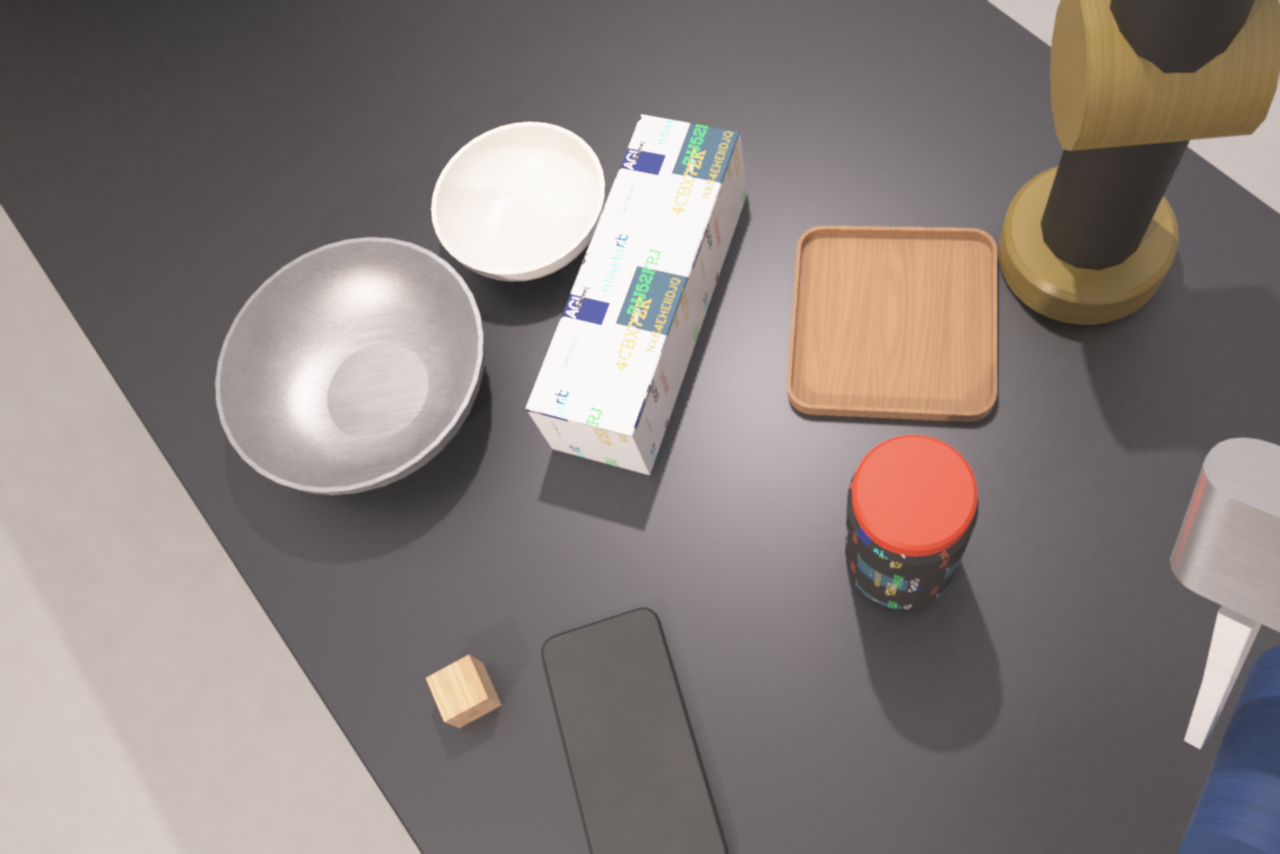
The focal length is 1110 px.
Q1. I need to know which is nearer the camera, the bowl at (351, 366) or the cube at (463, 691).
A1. the cube

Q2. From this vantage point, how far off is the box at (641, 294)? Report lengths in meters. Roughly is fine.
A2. 0.68m

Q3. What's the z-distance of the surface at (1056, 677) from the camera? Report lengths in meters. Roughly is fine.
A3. 0.63m

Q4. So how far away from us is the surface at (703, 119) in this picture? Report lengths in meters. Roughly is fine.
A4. 0.81m

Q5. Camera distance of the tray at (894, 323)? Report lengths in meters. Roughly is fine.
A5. 0.72m

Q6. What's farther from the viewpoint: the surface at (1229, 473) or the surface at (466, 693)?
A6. the surface at (466, 693)

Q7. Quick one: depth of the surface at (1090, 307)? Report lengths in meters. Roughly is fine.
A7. 0.68m

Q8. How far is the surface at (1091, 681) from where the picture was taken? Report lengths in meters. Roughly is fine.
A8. 0.63m

